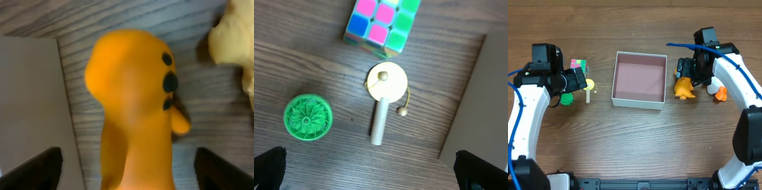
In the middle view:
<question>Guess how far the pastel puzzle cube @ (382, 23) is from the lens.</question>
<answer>0.156 m</answer>
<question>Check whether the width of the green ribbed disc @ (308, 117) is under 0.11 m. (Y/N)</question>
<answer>Y</answer>
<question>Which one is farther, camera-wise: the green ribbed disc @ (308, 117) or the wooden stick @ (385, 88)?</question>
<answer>the wooden stick</answer>
